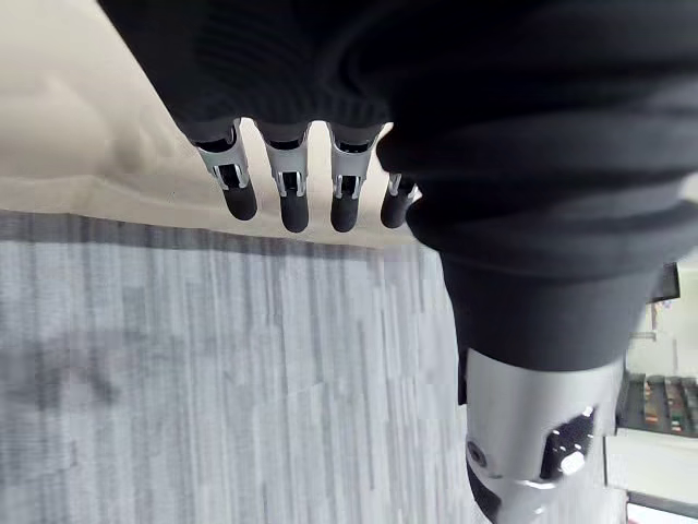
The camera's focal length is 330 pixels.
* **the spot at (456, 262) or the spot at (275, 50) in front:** spot at (275, 50)
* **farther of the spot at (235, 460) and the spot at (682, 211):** spot at (235, 460)
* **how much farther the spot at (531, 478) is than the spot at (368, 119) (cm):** 3.0
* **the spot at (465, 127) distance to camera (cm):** 6.4
